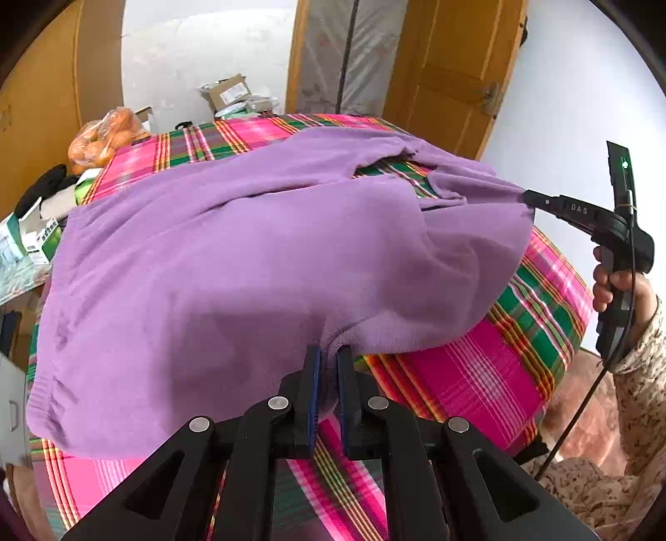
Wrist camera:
How far apart, point to point, are the spot at pixel [380, 101] and the spot at pixel [377, 472]?
A: 455.3 centimeters
B: 106.8 centimeters
C: 940.2 centimeters
D: 220.5 centimeters
Answer: D
Work out how far the spot at pixel [458, 462] is from the spot at pixel [470, 99].
A: 383.7 centimeters
B: 147.5 centimeters
C: 237.9 centimeters
Answer: B
Quick one: depth of the spot at pixel [168, 190]?
A: 21.7 centimeters
B: 41.3 centimeters
Answer: A
Can you see whether the spot at pixel [250, 423] or the spot at pixel [470, 99] is farther from the camera?
A: the spot at pixel [470, 99]
B: the spot at pixel [250, 423]
Answer: A
Report the point-to-point distance between the spot at pixel [250, 423] and the spot at pixel [168, 190].
A: 25.4 centimeters
B: 52.9 centimeters
Answer: A
The spot at pixel [380, 101] — depth?
A: 44.3 centimeters
B: 162.6 centimeters
C: 84.9 centimeters
Answer: B
how far away is the spot at pixel [458, 462] from the camera in this shot
A: 4.9 centimeters
B: 2.5 centimeters
Answer: A
Give the depth of the spot at pixel [377, 472] relative to the camera.
A: 12.3 centimeters
B: 7.4 centimeters
Answer: A
